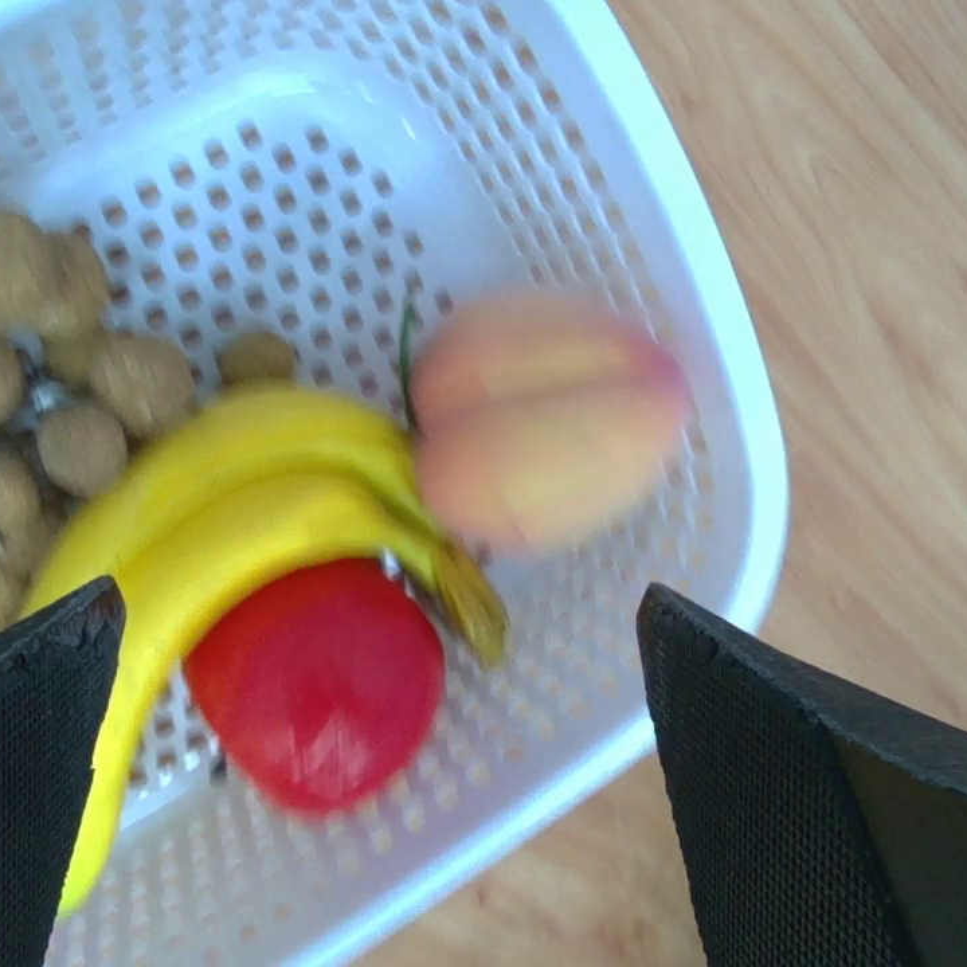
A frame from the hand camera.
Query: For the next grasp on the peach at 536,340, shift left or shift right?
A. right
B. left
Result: A
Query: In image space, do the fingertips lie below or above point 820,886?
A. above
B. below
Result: A
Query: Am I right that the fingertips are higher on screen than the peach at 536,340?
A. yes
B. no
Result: B
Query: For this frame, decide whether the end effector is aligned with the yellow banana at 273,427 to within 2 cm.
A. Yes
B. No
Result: B
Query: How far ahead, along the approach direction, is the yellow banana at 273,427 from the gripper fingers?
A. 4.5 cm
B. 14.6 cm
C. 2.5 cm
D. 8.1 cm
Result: D
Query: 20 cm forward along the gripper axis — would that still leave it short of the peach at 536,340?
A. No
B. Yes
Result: A
